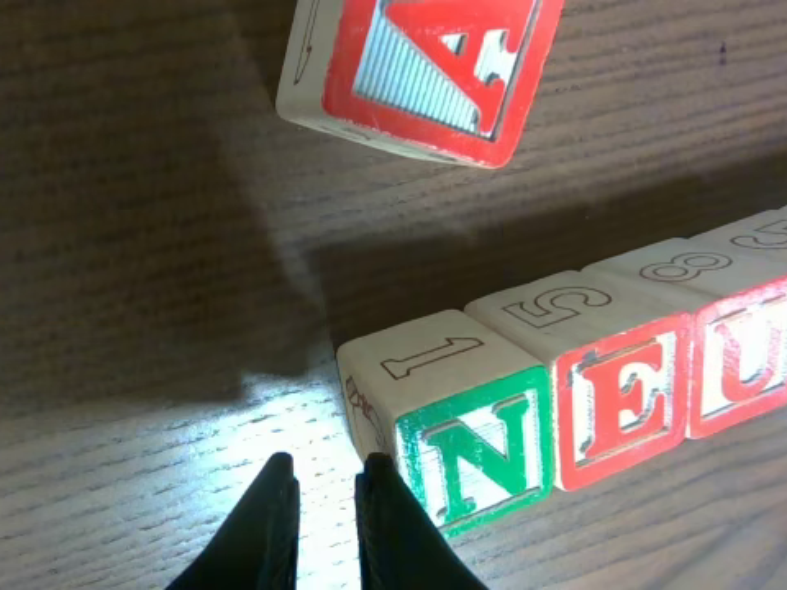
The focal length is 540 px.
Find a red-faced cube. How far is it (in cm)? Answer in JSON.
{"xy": [609, 338], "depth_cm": 9.3}
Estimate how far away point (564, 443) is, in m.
0.096
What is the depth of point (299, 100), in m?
0.079
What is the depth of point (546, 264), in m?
0.122
